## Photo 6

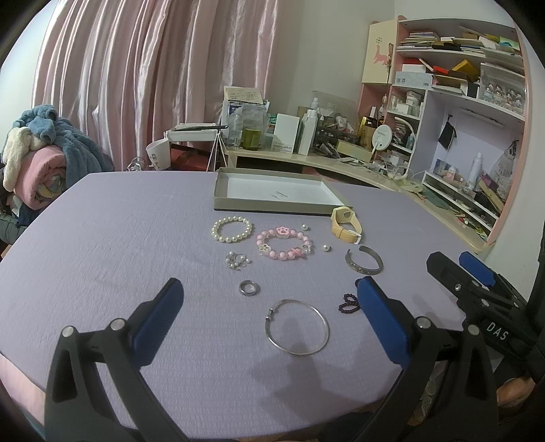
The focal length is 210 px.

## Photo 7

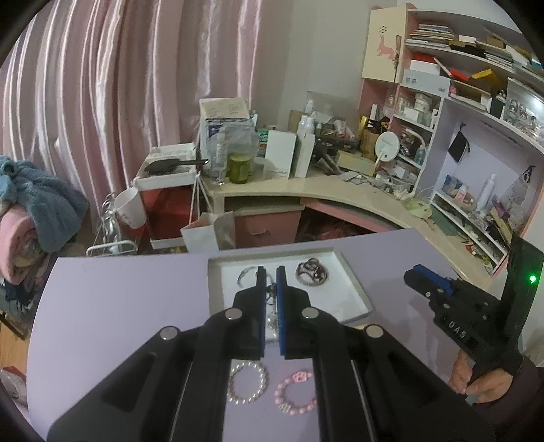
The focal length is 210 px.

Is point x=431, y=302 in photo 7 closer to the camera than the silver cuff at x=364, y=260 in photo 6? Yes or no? yes
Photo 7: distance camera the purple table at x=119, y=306 30.1cm
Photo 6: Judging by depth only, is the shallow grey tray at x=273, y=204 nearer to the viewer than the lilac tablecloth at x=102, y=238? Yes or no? no
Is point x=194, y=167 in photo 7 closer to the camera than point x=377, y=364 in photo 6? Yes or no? no
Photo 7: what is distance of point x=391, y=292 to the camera 41.4cm
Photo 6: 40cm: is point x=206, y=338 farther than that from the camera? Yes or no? no
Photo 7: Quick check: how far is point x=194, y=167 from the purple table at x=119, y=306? 47.7cm
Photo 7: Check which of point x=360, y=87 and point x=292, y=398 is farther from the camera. point x=360, y=87
